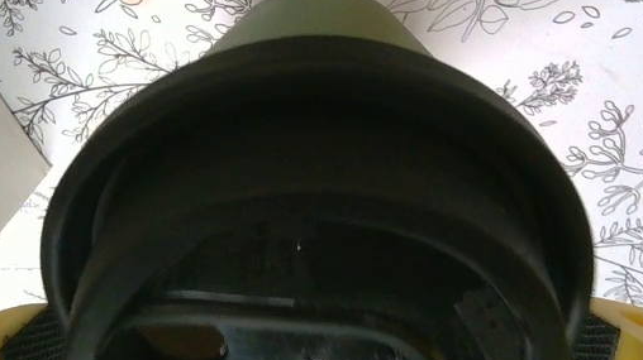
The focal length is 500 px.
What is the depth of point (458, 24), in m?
0.167
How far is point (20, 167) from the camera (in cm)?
18.4
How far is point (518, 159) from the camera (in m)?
0.065
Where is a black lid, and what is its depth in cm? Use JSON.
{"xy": [314, 211], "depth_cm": 5.2}
